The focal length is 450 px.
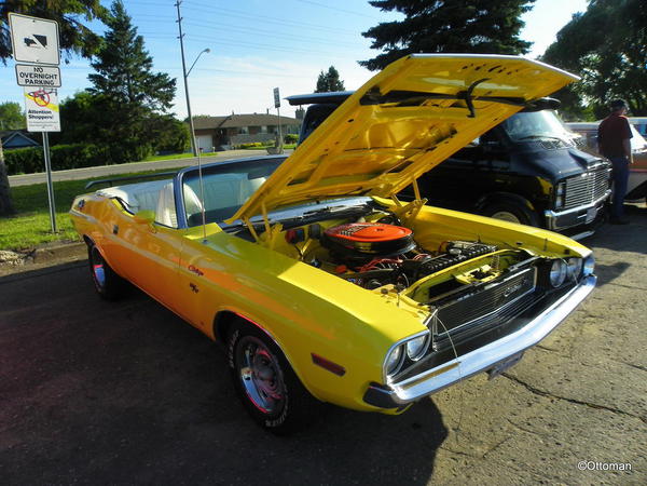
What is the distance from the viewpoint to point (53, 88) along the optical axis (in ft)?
22.4

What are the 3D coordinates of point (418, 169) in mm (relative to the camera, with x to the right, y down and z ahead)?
(802, -620, 3750)

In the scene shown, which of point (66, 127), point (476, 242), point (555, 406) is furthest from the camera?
point (66, 127)

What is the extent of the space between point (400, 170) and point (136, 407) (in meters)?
2.73

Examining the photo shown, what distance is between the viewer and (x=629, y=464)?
2.16 metres

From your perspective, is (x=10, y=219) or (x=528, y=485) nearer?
(x=528, y=485)

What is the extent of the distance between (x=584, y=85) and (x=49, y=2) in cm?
3538

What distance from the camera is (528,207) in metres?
5.34

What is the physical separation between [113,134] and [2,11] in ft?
114

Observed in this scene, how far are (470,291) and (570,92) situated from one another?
37023mm

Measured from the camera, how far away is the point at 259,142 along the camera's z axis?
205 ft

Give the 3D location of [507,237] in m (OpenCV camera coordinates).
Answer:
(1.36, -0.04, 3.29)

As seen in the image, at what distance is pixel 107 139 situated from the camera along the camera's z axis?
40.3 meters

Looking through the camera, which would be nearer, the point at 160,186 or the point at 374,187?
the point at 374,187

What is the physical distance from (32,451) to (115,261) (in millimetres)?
1946

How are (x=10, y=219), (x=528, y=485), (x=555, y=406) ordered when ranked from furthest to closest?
1. (x=10, y=219)
2. (x=555, y=406)
3. (x=528, y=485)

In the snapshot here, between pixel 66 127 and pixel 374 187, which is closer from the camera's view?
pixel 374 187

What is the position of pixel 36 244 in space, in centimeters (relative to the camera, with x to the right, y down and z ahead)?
(-430, 2, 668)

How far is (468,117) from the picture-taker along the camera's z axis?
9.81 feet

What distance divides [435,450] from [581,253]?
5.57ft

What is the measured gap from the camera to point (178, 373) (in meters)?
3.23

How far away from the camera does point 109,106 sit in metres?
41.0

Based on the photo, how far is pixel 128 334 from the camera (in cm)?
388
